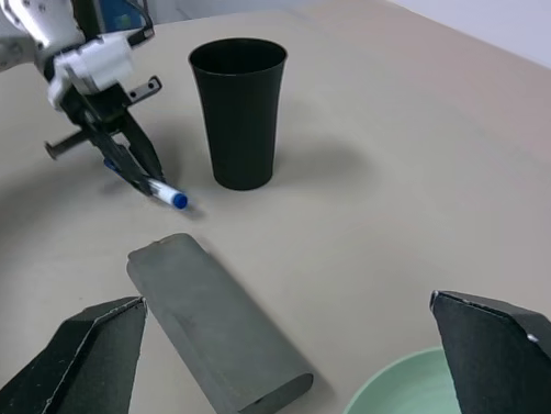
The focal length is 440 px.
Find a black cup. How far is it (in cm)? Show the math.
Location: (236, 142)
Edges: (237, 38), (237, 189)
Size in the image = 189 - 38 = 151 px
True size ≈ 12.9 cm
Depth = focal length × true size / size in the image = 440 × 12.9 / 151 = 37.6 cm
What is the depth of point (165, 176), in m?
0.42
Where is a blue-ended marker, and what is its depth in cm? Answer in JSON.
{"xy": [165, 192], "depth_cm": 37.5}
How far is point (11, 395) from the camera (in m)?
0.06
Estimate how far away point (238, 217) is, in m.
0.37
